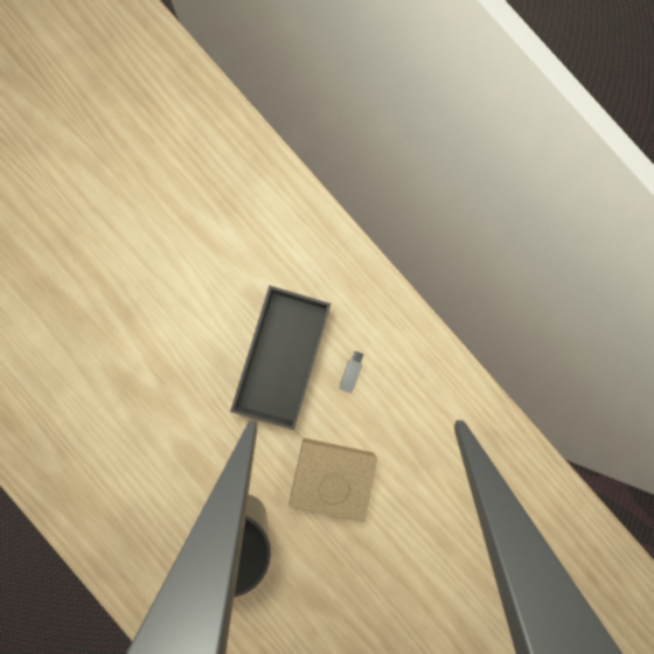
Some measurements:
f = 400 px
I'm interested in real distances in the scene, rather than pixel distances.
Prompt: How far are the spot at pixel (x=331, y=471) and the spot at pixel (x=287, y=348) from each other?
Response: 0.147 m

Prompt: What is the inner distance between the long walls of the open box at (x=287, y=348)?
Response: 0.065 m

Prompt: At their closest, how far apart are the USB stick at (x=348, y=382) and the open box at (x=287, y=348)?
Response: 0.038 m

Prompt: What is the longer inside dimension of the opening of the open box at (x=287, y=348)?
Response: 0.137 m

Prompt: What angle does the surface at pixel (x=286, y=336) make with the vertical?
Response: 90°

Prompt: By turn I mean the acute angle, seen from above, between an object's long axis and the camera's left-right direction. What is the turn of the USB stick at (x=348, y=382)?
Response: 69°

